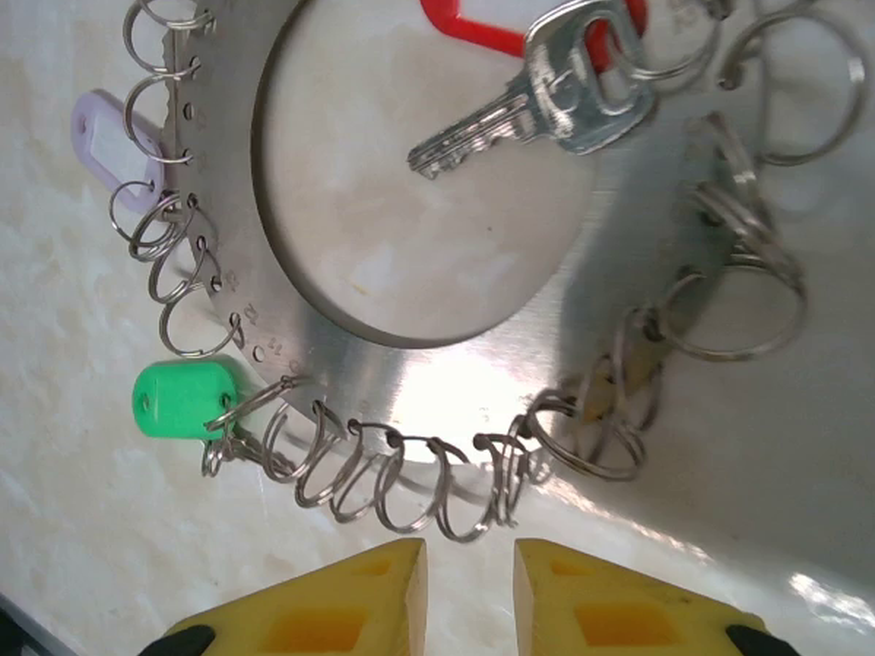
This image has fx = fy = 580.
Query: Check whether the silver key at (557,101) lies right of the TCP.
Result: Yes.
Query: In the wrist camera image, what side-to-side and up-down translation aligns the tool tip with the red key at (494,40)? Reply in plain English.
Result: Go 0 inches to the right and 3 inches up.
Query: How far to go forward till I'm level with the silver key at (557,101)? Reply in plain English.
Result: Looks like 2 inches.
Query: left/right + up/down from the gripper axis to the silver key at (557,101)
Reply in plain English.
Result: The in-plane displacement from the gripper axis to the silver key at (557,101) amounts to 1 inch to the right and 3 inches up.
